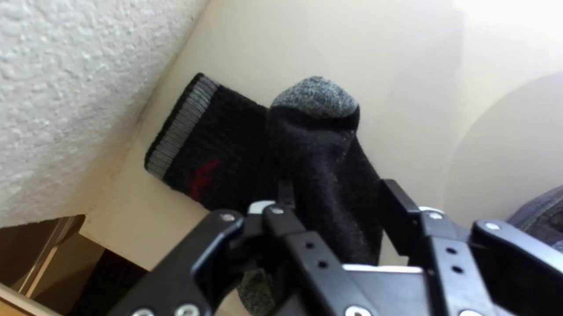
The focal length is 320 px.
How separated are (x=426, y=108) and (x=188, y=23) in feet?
0.545

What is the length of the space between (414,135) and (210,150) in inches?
5.24

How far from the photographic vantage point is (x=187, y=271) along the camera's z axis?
0.296 feet

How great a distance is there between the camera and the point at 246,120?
0.208 meters

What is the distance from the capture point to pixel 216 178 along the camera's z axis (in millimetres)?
204

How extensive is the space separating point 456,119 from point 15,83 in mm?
233

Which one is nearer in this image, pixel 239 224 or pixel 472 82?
pixel 239 224

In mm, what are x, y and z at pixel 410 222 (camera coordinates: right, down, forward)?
(53, 26, 133)

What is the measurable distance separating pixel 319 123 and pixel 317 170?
30mm

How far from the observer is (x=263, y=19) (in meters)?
0.218

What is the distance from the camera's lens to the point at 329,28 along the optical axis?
21.7 centimetres

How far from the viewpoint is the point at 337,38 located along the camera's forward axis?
0.217 m

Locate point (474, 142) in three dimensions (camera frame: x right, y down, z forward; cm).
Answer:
(12.7, -1.1, 21.2)

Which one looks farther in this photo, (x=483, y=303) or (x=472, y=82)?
(x=472, y=82)

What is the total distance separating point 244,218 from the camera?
0.420ft

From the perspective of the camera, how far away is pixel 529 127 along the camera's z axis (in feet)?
0.693

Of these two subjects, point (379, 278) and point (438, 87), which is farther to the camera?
point (438, 87)

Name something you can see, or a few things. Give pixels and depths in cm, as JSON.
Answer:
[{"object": "textured wall", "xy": [74, 79], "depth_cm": 14.6}]
